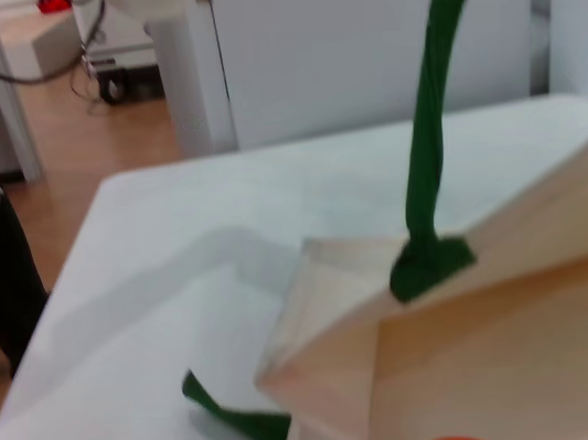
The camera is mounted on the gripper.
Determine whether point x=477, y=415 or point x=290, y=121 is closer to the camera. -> It's point x=477, y=415.
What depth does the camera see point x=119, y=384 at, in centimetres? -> That's 46.0 cm.
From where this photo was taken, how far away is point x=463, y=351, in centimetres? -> It's about 41.7 cm away.
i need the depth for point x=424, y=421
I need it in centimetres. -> Point x=424, y=421 sits about 37.5 cm away.
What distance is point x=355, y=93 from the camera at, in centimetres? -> 82.9 cm, roughly.
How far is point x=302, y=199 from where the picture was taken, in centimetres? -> 66.8 cm from the camera.
